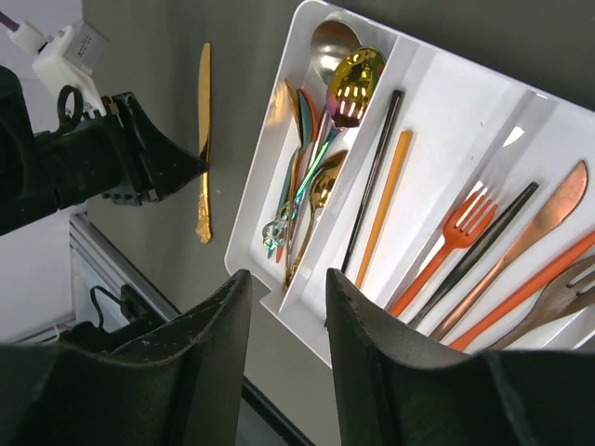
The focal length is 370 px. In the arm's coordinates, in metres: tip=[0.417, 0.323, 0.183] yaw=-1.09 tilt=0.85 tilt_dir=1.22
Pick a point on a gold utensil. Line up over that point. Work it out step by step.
Gold utensil: at (569, 194)
Where the gripper would land: (421, 205)
Gap right in the image ≈ 0.089 m
Gap up in the image ≈ 0.021 m
Image right, in the arm's axes = (cos(yaw), sin(yaw)) = (cos(-1.09), sin(-1.09)) = (0.462, -0.887)
Image up, in the arm's axes = (-sin(yaw), cos(yaw)) = (0.887, 0.462)
Move = gap right × image right + gap up × image up = 0.089 × (0.462, -0.887) + 0.021 × (0.887, 0.462) = (0.060, -0.069) m
New position = tip + move = (0.417, 0.323) + (0.060, -0.069) = (0.477, 0.254) m
Distance to move = √(0.060² + (-0.069)²) = 0.091 m
Lined up before the move (within 0.02 m)? 0.091 ≥ 0.02, so no
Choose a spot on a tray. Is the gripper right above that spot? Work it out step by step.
Tray: at (486, 129)
Where the gripper would land: (421, 205)
Gap right in the image ≈ 0.039 m
Gap up in the image ≈ 0.057 m
Image right, in the arm's axes = (cos(yaw), sin(yaw)) = (cos(-1.09), sin(-1.09)) = (0.462, -0.887)
Image up, in the arm's axes = (-sin(yaw), cos(yaw)) = (0.887, 0.462)
Move = gap right × image right + gap up × image up = 0.039 × (0.462, -0.887) + 0.057 × (0.887, 0.462) = (0.069, -0.008) m
New position = tip + move = (0.417, 0.323) + (0.069, -0.008) = (0.486, 0.315) m
Distance to move = √(0.069² + (-0.008)²) = 0.069 m
Lined up (within 0.02 m)? 0.069 ≥ 0.02, so no
